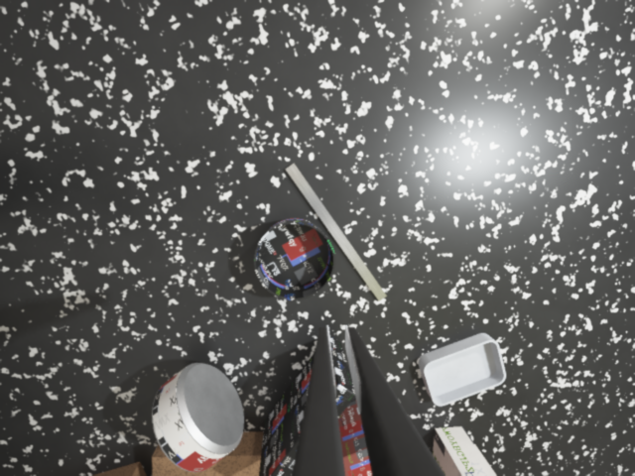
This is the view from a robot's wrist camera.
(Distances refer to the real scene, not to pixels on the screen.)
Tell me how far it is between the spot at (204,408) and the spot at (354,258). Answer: 19.2 centimetres.
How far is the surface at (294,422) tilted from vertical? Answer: 0 deg.
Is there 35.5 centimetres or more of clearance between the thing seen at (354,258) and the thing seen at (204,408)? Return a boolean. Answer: False
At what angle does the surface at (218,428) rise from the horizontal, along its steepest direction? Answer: 90 deg.
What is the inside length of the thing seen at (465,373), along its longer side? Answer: 8.2 centimetres.
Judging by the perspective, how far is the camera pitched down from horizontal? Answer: 78 deg.
